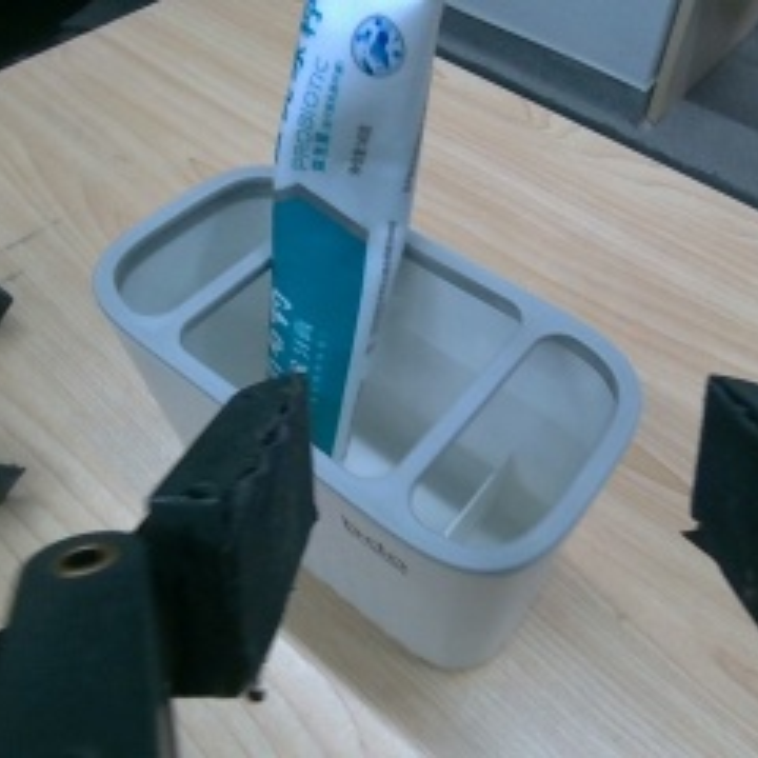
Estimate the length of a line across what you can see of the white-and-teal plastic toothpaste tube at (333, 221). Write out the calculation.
True size ~ 3.6 cm
Opposite edges: (273, 212), (404, 233)
Size in pixels = sqrt((404 - 273)**2 + (233 - 212)**2) = 133 px
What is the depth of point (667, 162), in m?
1.38
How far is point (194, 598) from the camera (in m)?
0.07
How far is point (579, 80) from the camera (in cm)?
146.1
